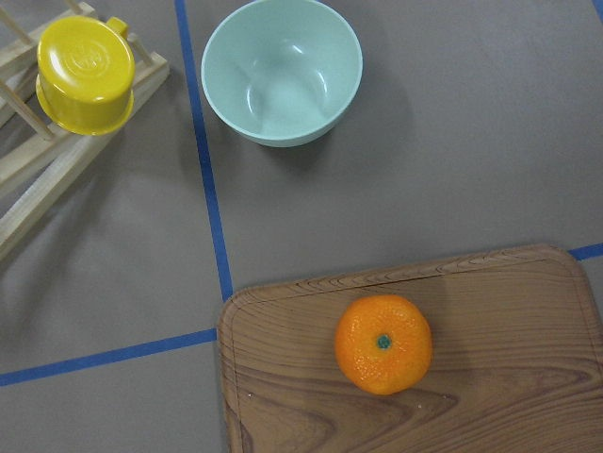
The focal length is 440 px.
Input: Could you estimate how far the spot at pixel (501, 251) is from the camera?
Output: 14.3 in
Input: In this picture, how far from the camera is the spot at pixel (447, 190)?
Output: 15.1 in
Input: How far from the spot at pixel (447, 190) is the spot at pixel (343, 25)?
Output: 6.5 in
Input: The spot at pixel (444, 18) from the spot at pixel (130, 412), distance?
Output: 17.9 in
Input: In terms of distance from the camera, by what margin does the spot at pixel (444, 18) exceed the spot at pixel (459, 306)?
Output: 2.9 in
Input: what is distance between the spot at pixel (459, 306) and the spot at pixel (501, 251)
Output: 2.4 in
